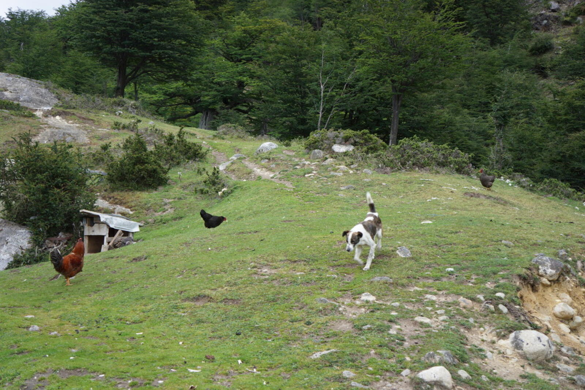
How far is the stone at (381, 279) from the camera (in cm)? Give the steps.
Opposite edges: (370, 279), (392, 280)
Physical size ≈ 21.5 cm
Size in pixels = √((392 − 370)² + (280 − 279)²) = 22 px
Focal length ≈ 970 px
Depth = focal length × physical size ÷ size in pixels = 970 × 21.5 ÷ 22 = 948.0 cm
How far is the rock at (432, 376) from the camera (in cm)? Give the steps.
Opposite edges: (416, 375), (453, 385)
Physical size ≈ 24.0 cm
Size in pixels = √((453 − 416)² + (385 − 375)²) = 38 px
Depth = focal length × physical size ÷ size in pixels = 970 × 24.0 ÷ 38 = 612.6 cm
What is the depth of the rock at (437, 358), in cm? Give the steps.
Opposite edges: (421, 358), (457, 361)
Physical size ≈ 27.8 cm
Size in pixels = √((457 − 421)² + (361 − 358)²) = 36 px
Depth = focal length × physical size ÷ size in pixels = 970 × 27.8 ÷ 36 = 749.1 cm
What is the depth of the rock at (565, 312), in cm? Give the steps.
Opposite edges: (552, 311), (575, 311)
Physical size ≈ 19.6 cm
Size in pixels = 575 − 552 = 23 px
Depth = focal length × physical size ÷ size in pixels = 970 × 19.6 ÷ 23 = 826.6 cm
